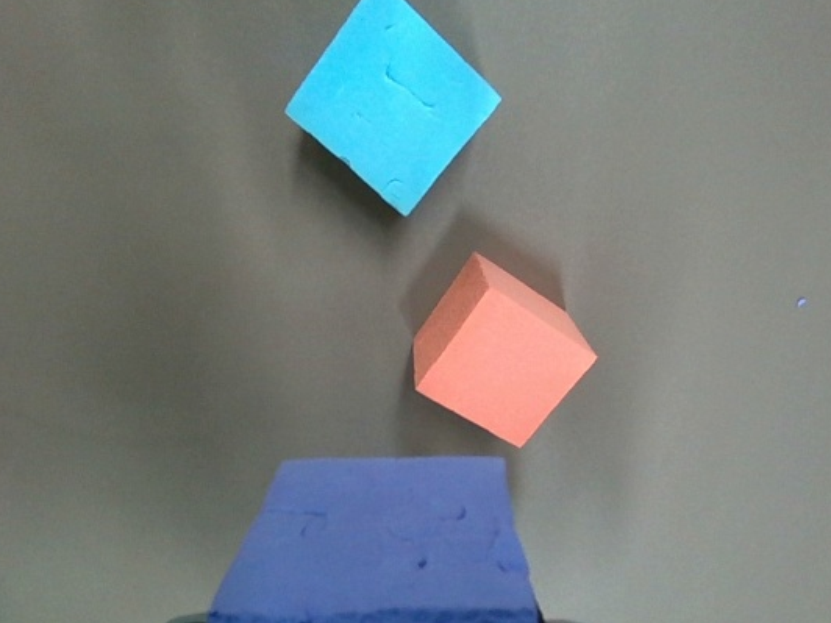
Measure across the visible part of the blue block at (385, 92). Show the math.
Physical size ≈ 6.0 cm
Edge pixels: (330, 44), (455, 153)
Size in pixels = √((455 - 330)² + (153 - 44)²) = 166 px
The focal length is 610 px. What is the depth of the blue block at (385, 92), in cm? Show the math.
Distance from the camera = focal length × physical size / size in pixels = 610 × 6.0 / 166 = 22.0 cm
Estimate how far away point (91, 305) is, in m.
0.320
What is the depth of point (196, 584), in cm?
40.9
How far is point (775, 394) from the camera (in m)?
0.355
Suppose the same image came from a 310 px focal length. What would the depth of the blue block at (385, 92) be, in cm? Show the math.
Distance from the camera = focal length × physical size / size in pixels = 310 × 6.0 / 166 = 11.2 cm
